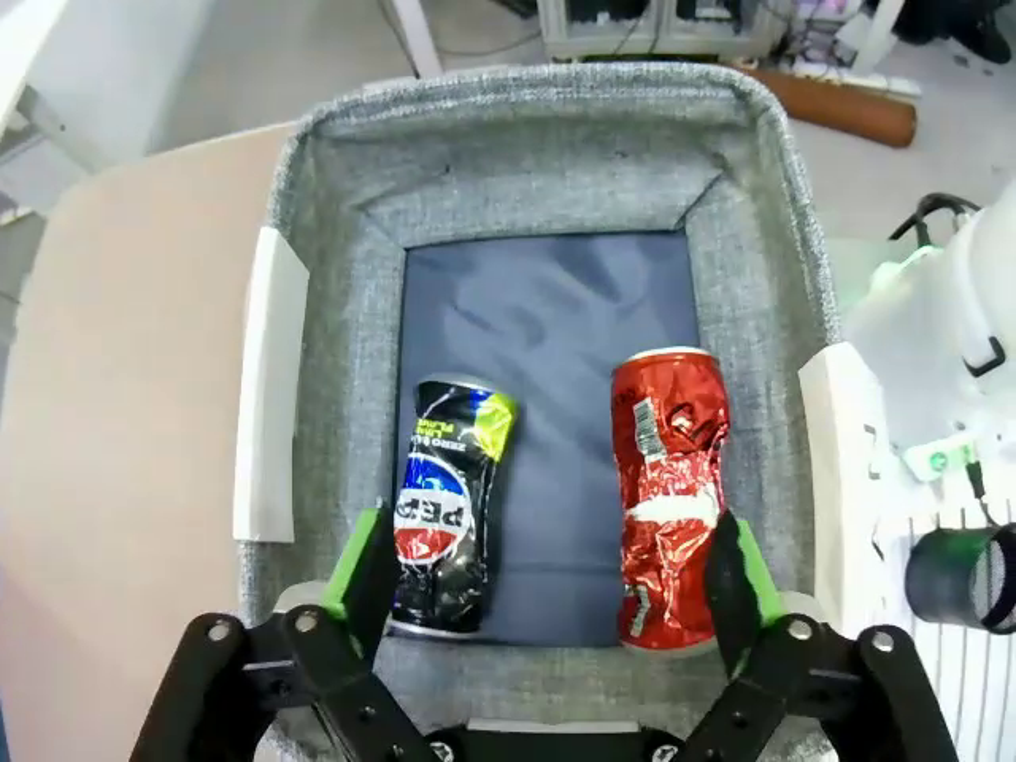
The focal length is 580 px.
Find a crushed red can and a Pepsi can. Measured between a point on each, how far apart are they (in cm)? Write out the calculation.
Crushed red can: at (667, 494), depth ≈ 22.8 cm
Pepsi can: at (448, 502), depth ≈ 24.3 cm
Difference in the image plane ≈ 9.1 cm
Depth difference = 24.3 − 22.8 = 1.5 cm
Total distance = √(difference in the image plane² + depth difference²) = √(9.1² + 1.5²) = 9.2 cm
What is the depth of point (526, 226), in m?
0.310
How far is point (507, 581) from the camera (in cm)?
27.0
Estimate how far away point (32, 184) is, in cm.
116.4
